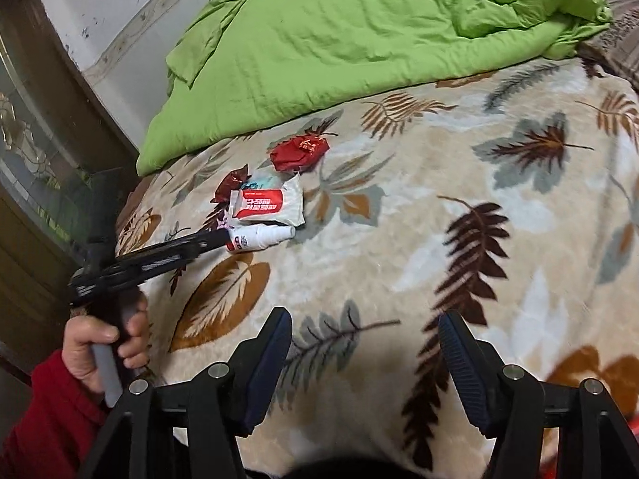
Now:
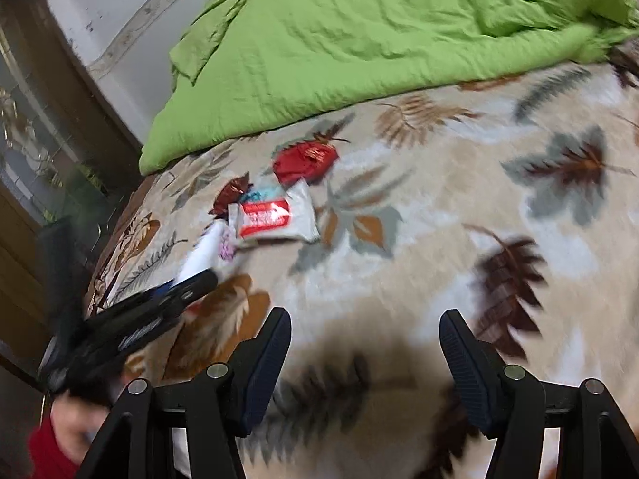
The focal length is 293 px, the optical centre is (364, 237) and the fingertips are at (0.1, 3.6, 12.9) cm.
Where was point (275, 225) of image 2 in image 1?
[269, 210]
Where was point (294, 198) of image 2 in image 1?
[287, 189]
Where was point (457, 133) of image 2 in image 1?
[432, 123]
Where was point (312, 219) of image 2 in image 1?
[301, 207]
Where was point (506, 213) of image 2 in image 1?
[475, 185]
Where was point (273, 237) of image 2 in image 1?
[268, 220]
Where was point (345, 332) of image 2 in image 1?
[338, 286]
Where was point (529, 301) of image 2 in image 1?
[497, 253]
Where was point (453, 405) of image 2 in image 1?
[436, 339]
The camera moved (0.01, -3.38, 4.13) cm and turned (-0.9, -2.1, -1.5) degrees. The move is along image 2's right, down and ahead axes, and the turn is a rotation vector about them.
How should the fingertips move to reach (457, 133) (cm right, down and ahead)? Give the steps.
Same point in image 1: (432, 123)
Lens distortion: too large to triangulate
Depth by eye: about 30.3 cm
Right of the camera: about 10.4 cm
Down from the camera: about -11.7 cm
Offset = (right, down, depth) - fingertips = (10.4, -11.7, 30.3) - (0.1, 3.6, 12.9) = (10.3, -15.3, 17.4) cm
Between the fingers? no
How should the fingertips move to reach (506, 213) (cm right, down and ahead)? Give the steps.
Same point in image 1: (475, 185)
Lens distortion: too large to triangulate
Depth by eye: about 23.7 cm
Right of the camera: about 12.6 cm
Down from the camera: about -2.1 cm
Offset = (right, down, depth) - fingertips = (12.6, -2.1, 23.7) - (0.1, 3.6, 12.9) = (12.5, -5.7, 10.8) cm
Between the fingers? no
